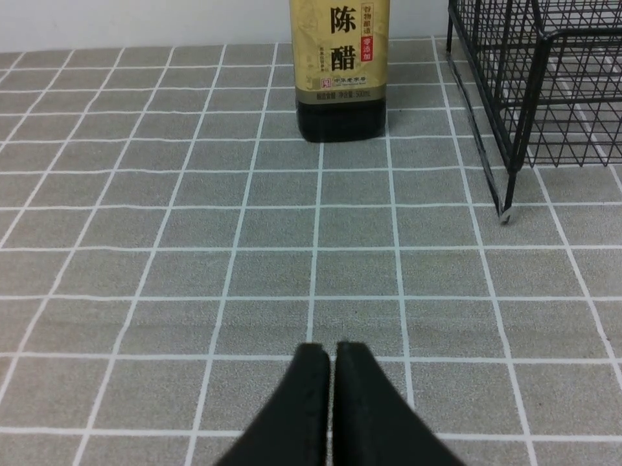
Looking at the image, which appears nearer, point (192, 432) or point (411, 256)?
point (192, 432)

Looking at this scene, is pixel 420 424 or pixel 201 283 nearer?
pixel 420 424

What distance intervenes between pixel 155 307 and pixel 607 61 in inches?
16.44

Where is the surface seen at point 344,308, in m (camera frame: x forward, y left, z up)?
(0.306, -0.018, -0.040)

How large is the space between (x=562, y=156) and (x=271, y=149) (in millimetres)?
198

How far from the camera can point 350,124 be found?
0.412m

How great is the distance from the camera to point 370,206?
368mm

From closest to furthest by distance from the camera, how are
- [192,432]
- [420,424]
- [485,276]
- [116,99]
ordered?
[420,424], [192,432], [485,276], [116,99]

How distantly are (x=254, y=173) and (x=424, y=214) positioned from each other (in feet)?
0.392

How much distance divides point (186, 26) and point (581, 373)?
0.444m

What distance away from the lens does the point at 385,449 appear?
0.076 meters

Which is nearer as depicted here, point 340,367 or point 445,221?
point 340,367

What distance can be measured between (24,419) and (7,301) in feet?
0.262

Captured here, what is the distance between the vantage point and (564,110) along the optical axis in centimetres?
43.5

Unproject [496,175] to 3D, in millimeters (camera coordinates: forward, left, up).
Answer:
(383, -122, 38)

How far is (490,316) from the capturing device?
0.978 feet

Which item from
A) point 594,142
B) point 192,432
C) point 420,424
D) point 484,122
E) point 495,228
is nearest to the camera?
point 420,424

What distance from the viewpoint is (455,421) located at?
25.6 cm

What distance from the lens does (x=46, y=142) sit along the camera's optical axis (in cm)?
43.9

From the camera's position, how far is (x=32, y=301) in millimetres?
319

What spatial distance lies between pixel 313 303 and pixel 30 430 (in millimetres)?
144

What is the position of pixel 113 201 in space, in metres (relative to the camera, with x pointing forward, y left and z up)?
(0.383, 0.128, 0.020)

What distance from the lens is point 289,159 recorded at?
41.0 centimetres
